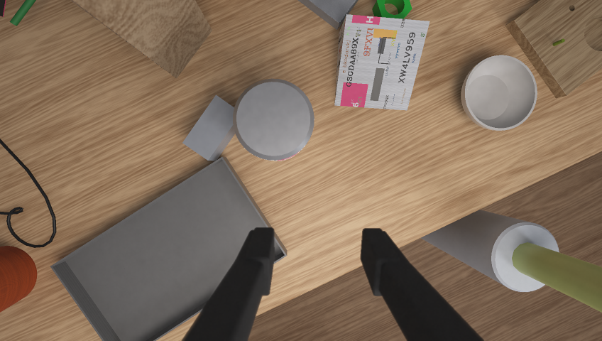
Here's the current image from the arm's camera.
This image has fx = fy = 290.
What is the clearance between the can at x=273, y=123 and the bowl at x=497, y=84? 7.5 inches
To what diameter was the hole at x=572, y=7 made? 0.3 inches
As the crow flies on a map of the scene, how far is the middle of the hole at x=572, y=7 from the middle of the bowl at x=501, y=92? 5.9 inches
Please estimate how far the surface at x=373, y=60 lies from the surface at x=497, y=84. 6.7 inches
